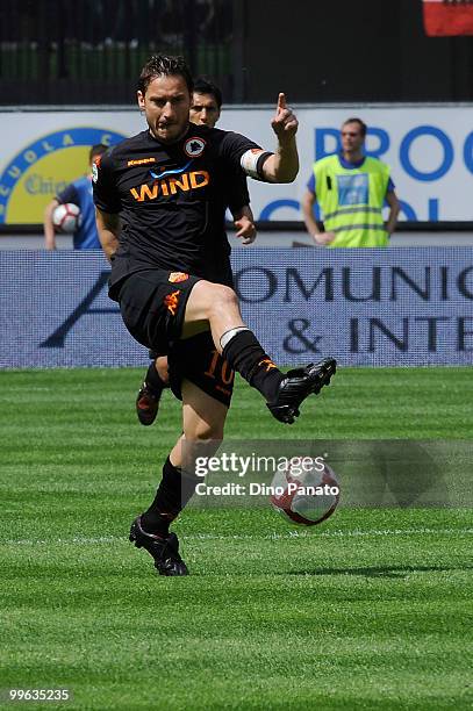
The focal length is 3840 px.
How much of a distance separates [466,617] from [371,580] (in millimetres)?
1586

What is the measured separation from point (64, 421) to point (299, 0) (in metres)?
21.6

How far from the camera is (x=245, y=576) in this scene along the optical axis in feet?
49.0

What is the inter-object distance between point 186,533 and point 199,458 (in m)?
2.25

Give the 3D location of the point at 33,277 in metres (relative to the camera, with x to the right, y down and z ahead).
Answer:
(-1.81, -0.70, 34.25)

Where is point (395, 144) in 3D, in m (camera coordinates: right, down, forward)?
(1.72, -2.28, 41.50)

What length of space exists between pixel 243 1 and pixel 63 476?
84.6ft

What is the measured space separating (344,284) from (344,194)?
1.95 metres

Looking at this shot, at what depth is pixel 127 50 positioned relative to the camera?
44.2 metres

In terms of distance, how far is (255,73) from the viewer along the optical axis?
4594 cm

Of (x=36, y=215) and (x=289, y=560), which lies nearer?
(x=289, y=560)

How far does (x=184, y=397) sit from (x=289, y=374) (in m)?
1.55

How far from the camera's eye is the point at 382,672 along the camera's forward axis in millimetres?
11578

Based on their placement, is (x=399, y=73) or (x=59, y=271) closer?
(x=59, y=271)

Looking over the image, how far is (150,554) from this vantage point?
52.3 ft

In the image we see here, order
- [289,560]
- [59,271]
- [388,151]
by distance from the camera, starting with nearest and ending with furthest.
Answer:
[289,560] < [59,271] < [388,151]

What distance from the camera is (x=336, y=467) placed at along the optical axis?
21.4m

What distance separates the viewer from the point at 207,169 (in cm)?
1525

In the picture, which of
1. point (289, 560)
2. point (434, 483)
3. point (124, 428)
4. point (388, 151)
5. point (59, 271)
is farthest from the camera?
point (388, 151)

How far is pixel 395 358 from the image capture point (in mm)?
33969

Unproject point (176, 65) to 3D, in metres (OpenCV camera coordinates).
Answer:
(-0.24, -1.13, 14.98)

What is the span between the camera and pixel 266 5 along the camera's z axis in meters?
47.3
